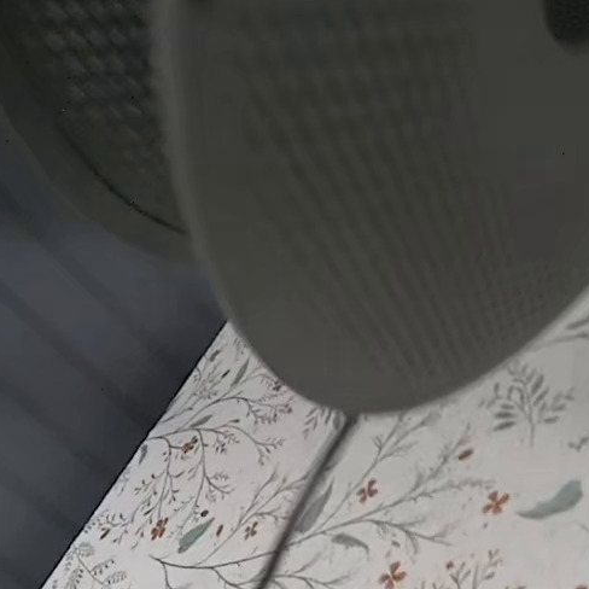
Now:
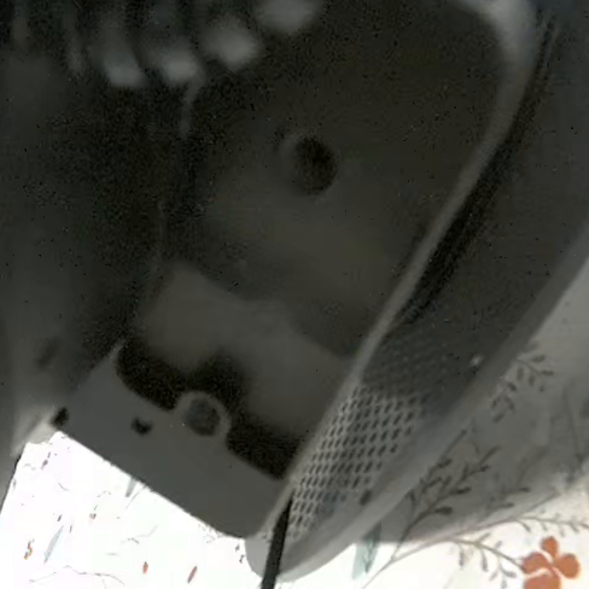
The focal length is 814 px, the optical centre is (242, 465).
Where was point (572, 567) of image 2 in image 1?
out of view
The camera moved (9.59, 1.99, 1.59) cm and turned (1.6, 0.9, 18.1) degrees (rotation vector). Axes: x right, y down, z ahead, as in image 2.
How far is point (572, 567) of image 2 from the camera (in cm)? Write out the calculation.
In image 1: out of view, so can't triangulate
Depth ≈ 17.3 cm
